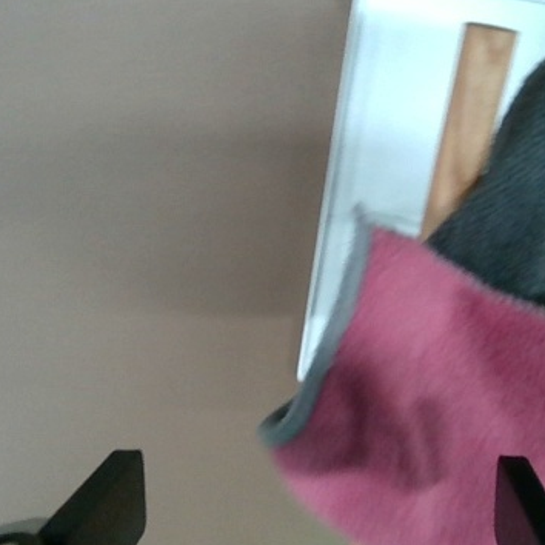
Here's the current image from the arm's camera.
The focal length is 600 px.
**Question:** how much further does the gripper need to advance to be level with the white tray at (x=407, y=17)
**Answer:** 117 mm

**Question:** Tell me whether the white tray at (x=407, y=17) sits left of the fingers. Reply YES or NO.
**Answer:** NO

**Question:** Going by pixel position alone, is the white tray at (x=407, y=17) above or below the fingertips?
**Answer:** above

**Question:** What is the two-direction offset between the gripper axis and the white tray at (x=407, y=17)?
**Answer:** right: 32 mm, then up: 163 mm

